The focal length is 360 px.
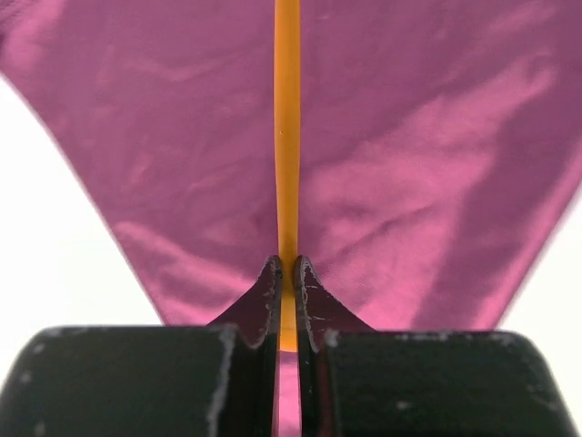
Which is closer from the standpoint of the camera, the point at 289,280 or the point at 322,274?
the point at 289,280

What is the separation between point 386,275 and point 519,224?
0.069 metres

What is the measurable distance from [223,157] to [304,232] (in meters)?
0.062

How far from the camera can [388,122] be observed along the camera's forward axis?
6.61 inches

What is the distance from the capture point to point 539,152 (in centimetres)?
15.5

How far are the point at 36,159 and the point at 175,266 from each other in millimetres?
119

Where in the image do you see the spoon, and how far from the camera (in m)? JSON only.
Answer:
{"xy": [287, 137], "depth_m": 0.120}

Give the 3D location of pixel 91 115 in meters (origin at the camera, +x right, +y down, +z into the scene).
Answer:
(-0.123, -0.065, 0.212)

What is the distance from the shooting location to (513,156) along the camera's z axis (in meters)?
0.158

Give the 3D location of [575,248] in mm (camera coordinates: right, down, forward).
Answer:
(135, 13, 166)

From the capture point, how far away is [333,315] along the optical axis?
8.3 cm

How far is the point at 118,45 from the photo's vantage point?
0.638 ft

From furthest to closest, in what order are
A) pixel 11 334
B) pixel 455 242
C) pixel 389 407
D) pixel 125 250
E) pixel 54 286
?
1. pixel 11 334
2. pixel 54 286
3. pixel 125 250
4. pixel 455 242
5. pixel 389 407

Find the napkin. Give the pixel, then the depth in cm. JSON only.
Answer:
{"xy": [409, 182], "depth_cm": 17.4}

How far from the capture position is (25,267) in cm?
26.6

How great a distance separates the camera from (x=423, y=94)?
0.161 m

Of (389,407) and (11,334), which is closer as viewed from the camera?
(389,407)

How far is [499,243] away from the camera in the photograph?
0.562ft
